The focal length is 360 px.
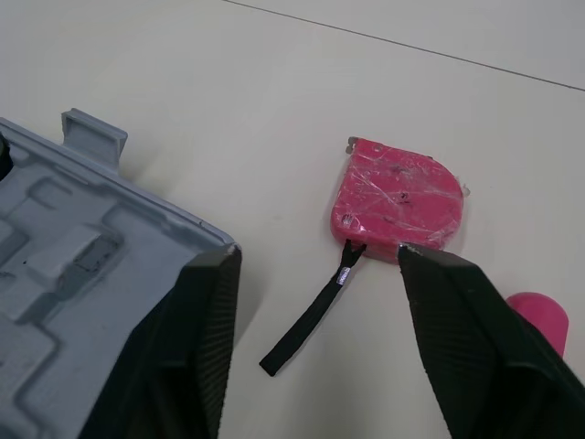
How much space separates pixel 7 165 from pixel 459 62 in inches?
11.29

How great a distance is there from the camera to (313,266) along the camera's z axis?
168mm

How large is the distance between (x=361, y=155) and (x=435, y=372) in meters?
0.118

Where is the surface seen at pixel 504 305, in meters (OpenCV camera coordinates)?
(0.040, 0.016, 0.067)

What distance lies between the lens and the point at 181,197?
191 millimetres

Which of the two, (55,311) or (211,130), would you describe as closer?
(55,311)

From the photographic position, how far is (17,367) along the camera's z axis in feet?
0.451

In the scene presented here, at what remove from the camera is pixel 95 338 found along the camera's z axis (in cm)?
14.6

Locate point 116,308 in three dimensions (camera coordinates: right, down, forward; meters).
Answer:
(-0.076, 0.037, 0.152)

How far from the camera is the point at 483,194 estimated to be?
0.187 metres

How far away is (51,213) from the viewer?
0.176m

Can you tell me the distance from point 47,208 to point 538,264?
0.789 ft

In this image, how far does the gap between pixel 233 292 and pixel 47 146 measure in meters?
0.153

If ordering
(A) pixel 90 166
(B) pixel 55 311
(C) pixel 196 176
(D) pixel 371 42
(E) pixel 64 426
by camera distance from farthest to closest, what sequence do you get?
(D) pixel 371 42
(C) pixel 196 176
(A) pixel 90 166
(B) pixel 55 311
(E) pixel 64 426

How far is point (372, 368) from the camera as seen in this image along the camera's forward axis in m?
0.144

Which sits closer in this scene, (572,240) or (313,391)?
(313,391)

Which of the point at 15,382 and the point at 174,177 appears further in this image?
the point at 174,177

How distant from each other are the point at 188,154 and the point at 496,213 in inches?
6.71

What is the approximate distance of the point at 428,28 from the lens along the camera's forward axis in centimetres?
27.0

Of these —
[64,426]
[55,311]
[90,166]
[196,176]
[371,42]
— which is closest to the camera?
[64,426]

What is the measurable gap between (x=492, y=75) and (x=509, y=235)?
0.127 meters

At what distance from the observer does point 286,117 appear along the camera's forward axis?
0.222 meters

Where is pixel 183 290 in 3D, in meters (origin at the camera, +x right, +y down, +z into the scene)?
(-0.023, 0.014, 0.074)
